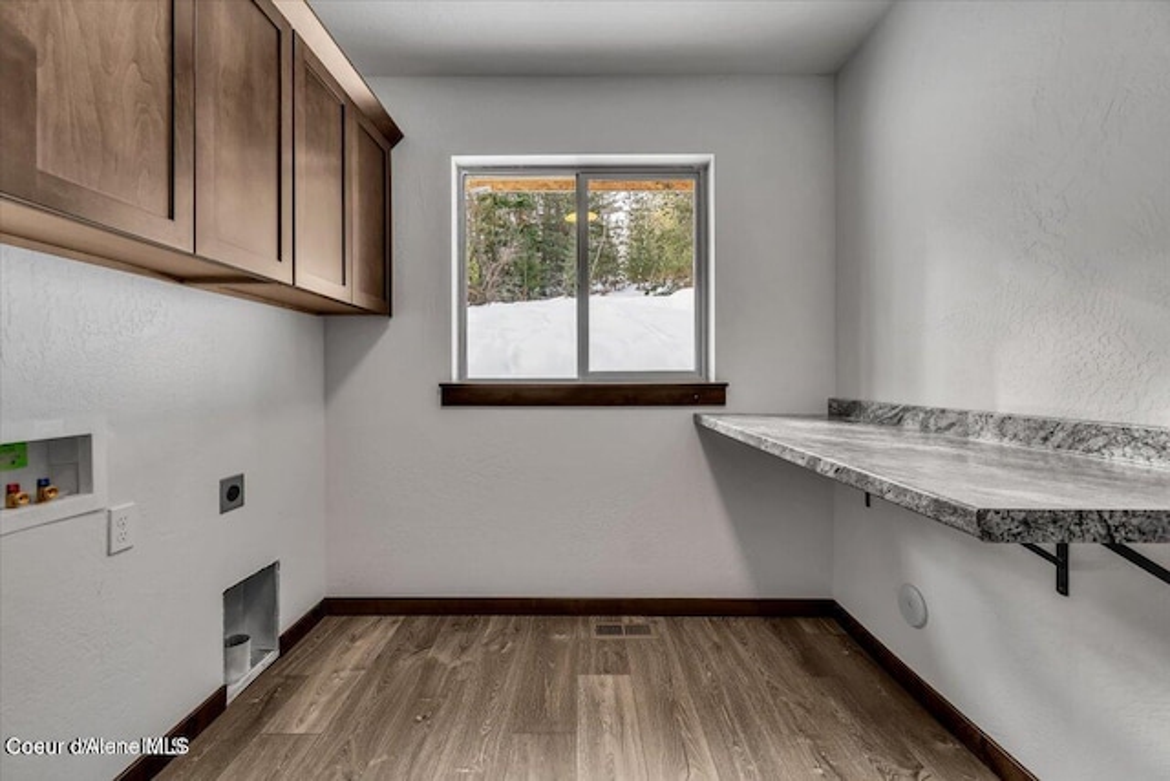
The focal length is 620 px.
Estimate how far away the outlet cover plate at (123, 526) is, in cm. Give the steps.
Edge pixels: (121, 503), (121, 553)
Real span ≈ 12.0 cm
Span in pixels = 553 - 503 = 50 px
Distance from the camera = focal length * real span / span in pixels = 620 * 12.0 / 50 = 148.8 cm
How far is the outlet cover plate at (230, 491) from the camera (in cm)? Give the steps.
Edge pixels: (231, 475), (231, 511)
Real span ≈ 11.5 cm
Span in pixels = 511 - 475 = 36 px
Distance from the camera = focal length * real span / span in pixels = 620 * 11.5 / 36 = 198.1 cm
